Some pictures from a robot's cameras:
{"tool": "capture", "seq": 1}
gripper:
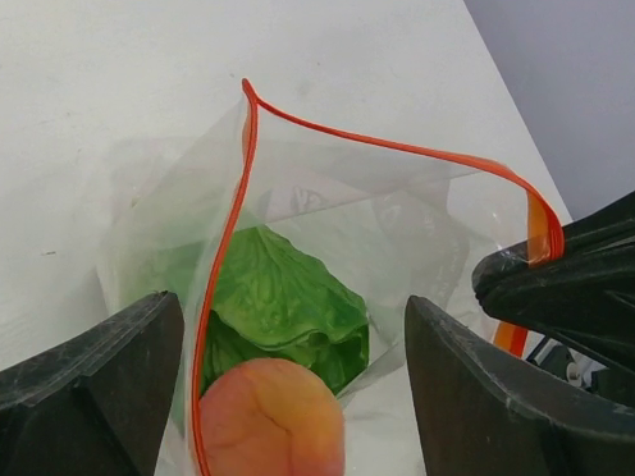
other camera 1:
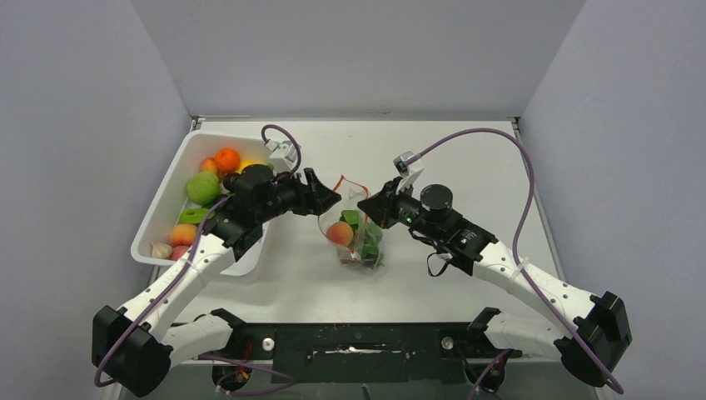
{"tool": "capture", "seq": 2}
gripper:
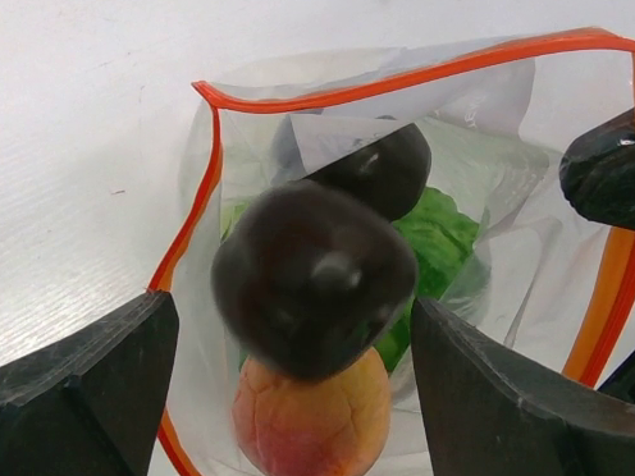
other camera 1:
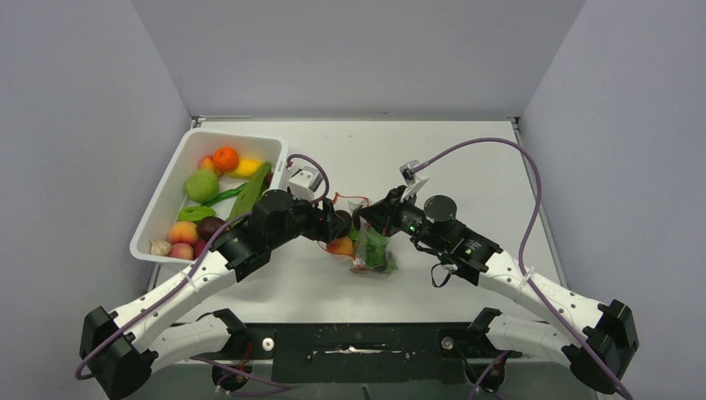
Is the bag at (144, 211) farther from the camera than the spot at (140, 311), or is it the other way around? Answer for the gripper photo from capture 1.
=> The bag at (144, 211) is further.
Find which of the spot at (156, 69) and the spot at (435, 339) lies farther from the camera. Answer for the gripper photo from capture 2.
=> The spot at (156, 69), it's more distant.
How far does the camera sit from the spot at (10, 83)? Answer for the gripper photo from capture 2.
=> I'd estimate 33.4 cm.
